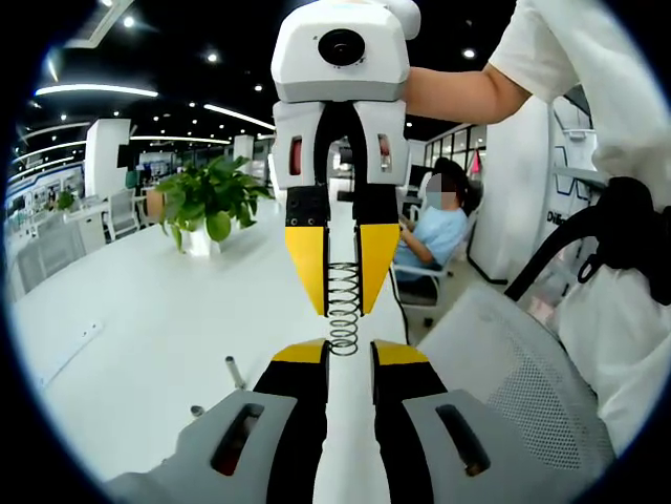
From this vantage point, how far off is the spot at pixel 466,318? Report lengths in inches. roughly 9.8 in
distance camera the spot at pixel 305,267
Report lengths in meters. roughly 0.111 m
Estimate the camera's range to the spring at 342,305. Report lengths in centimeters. roughly 11.8 cm
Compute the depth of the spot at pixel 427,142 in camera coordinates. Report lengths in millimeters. roughly 5521 mm
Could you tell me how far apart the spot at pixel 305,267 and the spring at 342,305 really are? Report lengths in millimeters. roughly 29 mm
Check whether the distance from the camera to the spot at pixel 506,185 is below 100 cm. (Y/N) N
